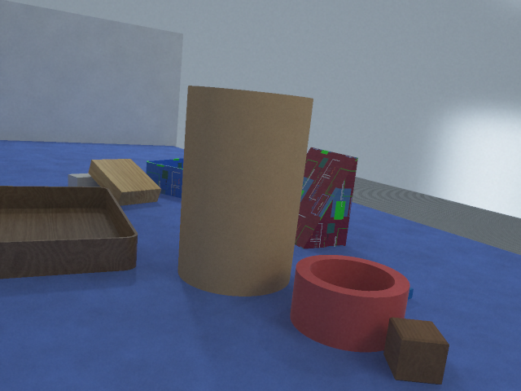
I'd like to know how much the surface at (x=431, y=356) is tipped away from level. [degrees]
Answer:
90 deg.
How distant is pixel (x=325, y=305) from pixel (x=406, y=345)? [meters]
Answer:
0.07 metres.
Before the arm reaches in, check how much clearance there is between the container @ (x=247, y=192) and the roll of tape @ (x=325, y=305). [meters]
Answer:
0.03 metres.
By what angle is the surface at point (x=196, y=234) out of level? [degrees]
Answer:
89 deg.
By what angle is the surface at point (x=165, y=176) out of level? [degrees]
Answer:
90 deg.
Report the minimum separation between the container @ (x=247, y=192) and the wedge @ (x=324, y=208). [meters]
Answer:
0.08 metres.
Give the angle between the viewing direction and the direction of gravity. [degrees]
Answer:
79 deg.
